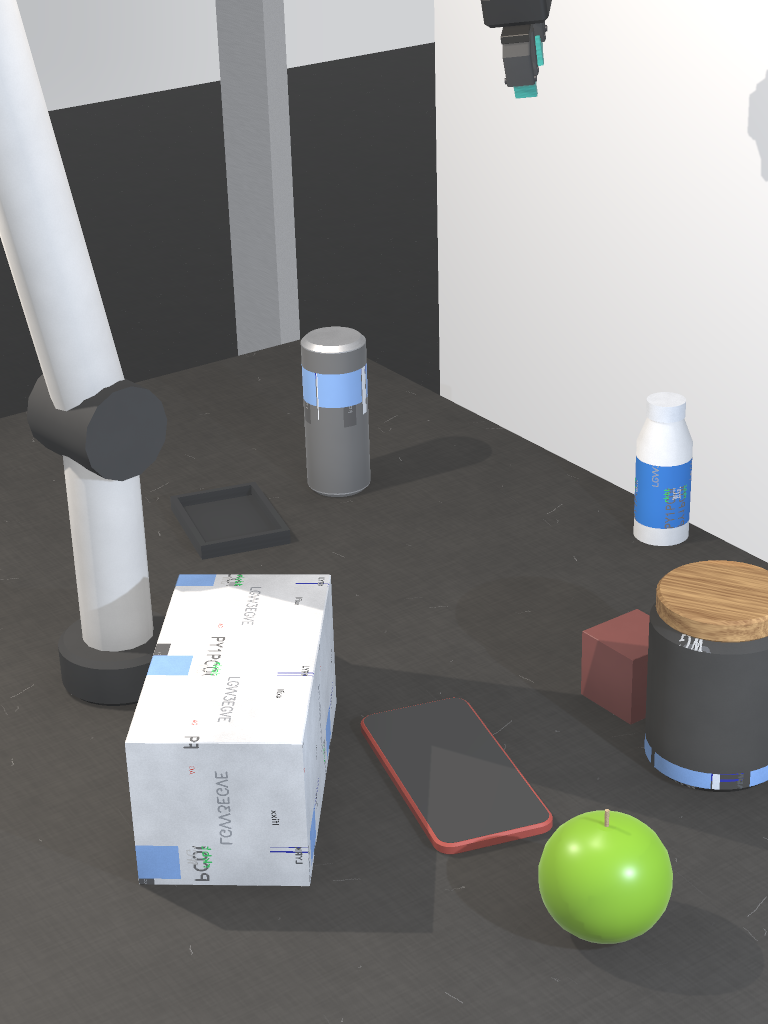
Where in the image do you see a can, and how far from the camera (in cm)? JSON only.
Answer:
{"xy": [336, 411], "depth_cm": 155.5}

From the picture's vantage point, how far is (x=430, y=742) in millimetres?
1237

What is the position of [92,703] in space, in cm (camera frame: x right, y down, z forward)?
(-19.9, 13.1, 130.8)

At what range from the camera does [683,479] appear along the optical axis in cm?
147.6

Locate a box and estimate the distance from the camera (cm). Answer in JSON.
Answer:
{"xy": [234, 732], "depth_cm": 108.5}

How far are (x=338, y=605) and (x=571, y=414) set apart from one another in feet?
1.769

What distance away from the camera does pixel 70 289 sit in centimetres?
117.8

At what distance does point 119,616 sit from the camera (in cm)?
129.0

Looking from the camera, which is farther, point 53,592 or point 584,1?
point 584,1

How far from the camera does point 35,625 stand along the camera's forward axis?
1.409 meters

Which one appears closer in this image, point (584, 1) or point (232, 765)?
point (232, 765)

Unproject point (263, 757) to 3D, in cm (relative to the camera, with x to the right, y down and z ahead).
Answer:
(-6.8, 13.8, 107.9)

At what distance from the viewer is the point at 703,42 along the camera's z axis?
159.6 cm

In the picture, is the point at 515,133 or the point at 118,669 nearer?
the point at 118,669

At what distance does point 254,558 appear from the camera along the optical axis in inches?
58.91

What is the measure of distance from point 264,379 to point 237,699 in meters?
0.755

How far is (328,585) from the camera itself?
1.243 meters

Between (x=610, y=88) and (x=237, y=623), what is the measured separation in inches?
29.11

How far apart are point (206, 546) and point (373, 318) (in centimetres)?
273.9
